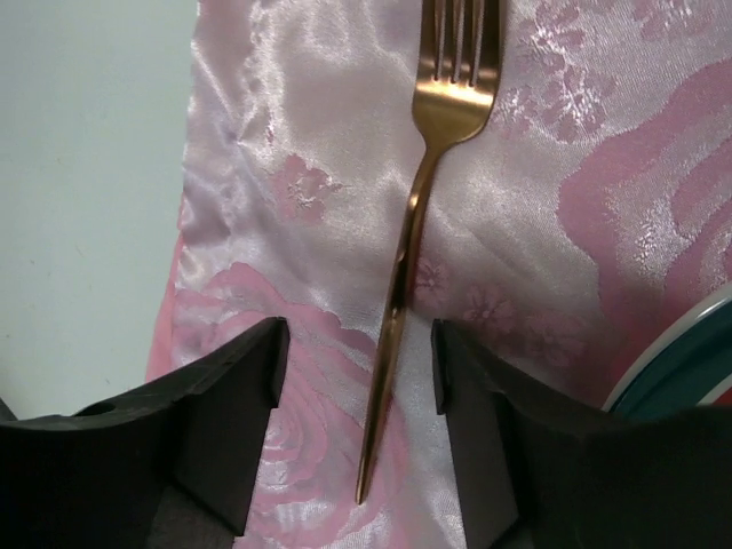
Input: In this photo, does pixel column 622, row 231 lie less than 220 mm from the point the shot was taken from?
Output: Yes.
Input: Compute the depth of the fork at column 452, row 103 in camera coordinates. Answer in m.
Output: It's roughly 0.128 m from the lens.
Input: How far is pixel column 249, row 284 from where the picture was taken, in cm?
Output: Around 19.3 cm.
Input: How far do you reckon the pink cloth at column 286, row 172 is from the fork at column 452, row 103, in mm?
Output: The distance is about 69 mm.
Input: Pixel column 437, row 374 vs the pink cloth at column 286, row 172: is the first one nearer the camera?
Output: Yes.
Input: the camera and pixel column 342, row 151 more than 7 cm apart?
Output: Yes.
